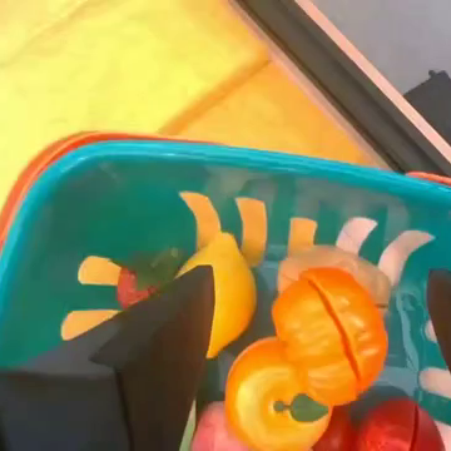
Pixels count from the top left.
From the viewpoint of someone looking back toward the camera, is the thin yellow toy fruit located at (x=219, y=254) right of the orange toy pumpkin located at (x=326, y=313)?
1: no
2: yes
2: yes
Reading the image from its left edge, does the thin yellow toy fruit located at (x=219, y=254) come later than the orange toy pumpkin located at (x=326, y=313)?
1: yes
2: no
2: no
